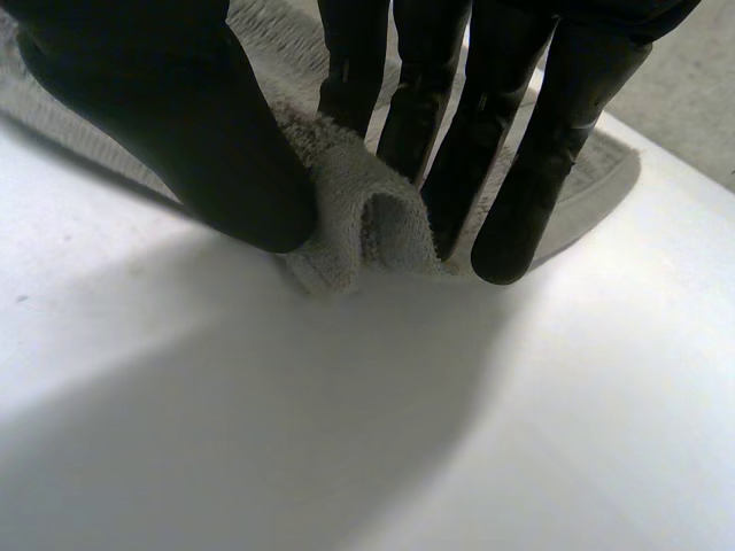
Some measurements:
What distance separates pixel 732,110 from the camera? 48.3 cm.
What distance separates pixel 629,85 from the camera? 53.0 cm.
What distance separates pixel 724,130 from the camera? 49.2 cm.
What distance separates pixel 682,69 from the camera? 49.7 cm.
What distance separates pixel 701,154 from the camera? 51.1 cm.
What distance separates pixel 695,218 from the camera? 42.1 cm.
